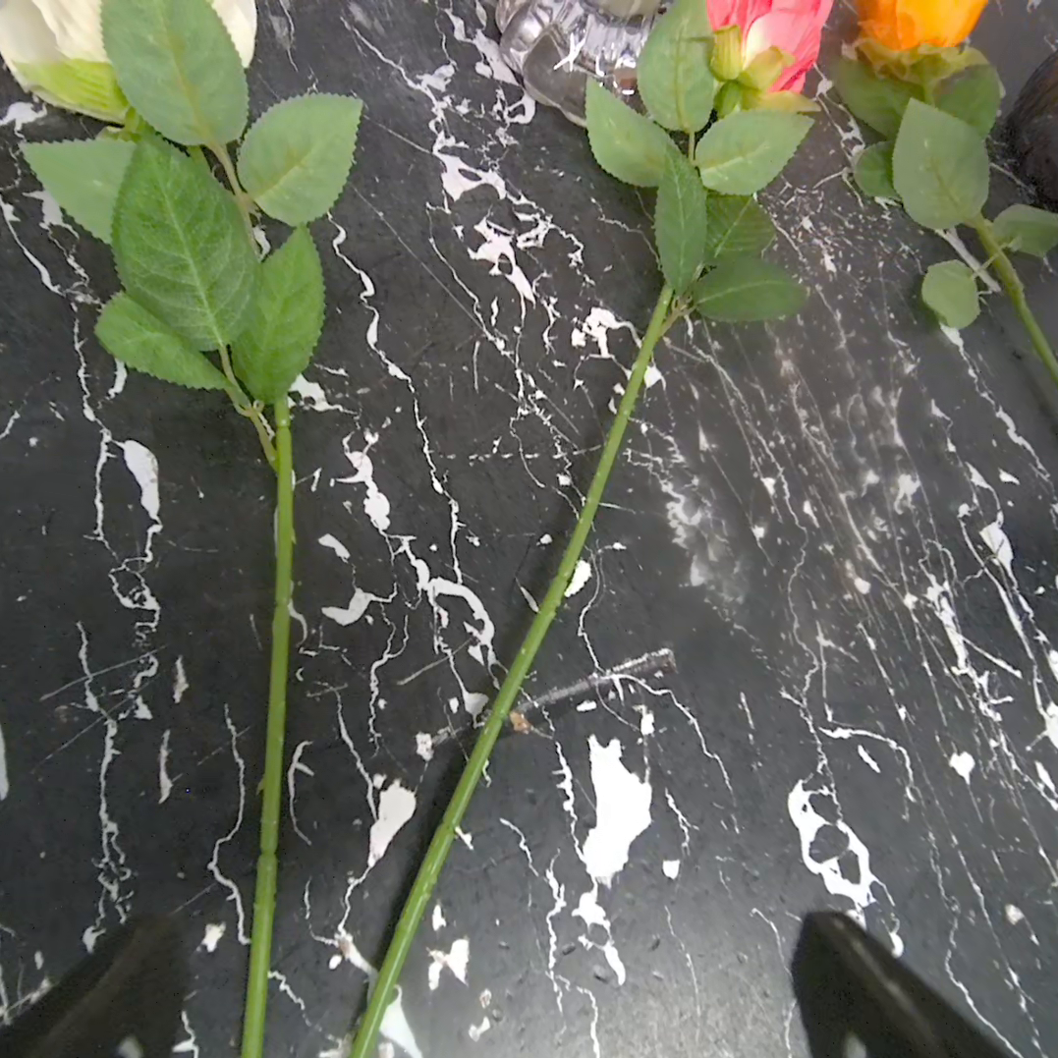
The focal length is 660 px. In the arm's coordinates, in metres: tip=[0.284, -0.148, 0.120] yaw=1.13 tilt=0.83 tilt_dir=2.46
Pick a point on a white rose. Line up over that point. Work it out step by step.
White rose: at (61, 76)
Going straight down, the gripper lands at: (400, 881)
Error right in the picture ≈ -0.127 m
Error up in the picture ≈ 0.235 m
Picture right, in the arm's axes = (cos(yaw), sin(yaw)) = (cos(1.13), sin(1.13)) = (0.427, 0.904)
Picture up, in the arm's axes = (-sin(yaw), cos(yaw)) = (-0.904, 0.427)
Move = error right × picture right + error up × picture up = -0.127 × (0.427, 0.904) + 0.235 × (-0.904, 0.427) = (-0.267, -0.014) m
New position = tip + move = (0.284, -0.148) + (-0.267, -0.014) = (0.017, -0.162) m
Distance to move = √((-0.267)² + (-0.014)²) = 0.267 m
Already lined up (within 0.02 m)? 0.267 ≥ 0.02, so no
